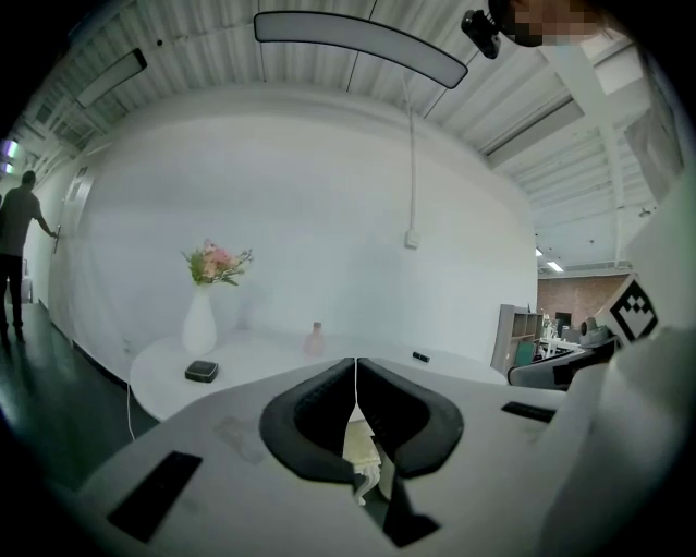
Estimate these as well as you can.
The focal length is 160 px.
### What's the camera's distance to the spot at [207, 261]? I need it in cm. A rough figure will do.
Roughly 34cm from the viewpoint.

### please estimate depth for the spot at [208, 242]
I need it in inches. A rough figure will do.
It's roughly 27in from the lens.

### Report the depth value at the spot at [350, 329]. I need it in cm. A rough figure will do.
It's 82cm away.

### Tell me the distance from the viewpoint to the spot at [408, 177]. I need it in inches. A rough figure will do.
I'd estimate 37in.

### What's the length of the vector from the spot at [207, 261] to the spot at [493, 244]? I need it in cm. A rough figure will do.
Just about 174cm.

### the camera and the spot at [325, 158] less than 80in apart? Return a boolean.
true

